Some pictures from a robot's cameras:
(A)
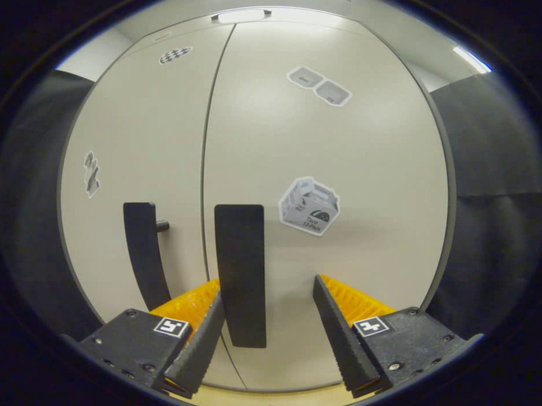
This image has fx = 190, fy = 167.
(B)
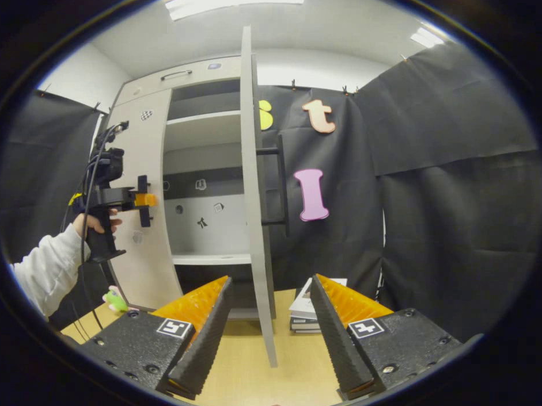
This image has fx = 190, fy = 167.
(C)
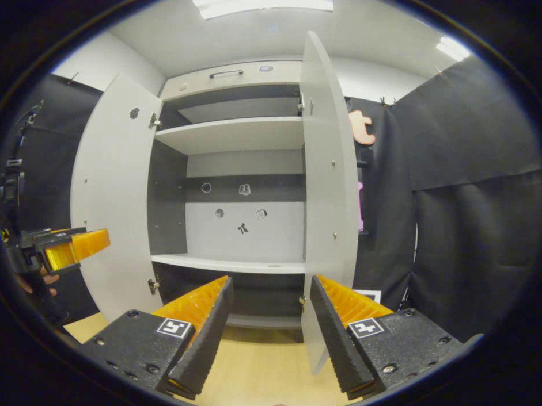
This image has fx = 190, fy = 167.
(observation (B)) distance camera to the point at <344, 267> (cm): 102.2
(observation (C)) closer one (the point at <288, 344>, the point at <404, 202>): point at <288, 344>
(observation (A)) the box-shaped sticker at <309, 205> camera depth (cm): 13.9
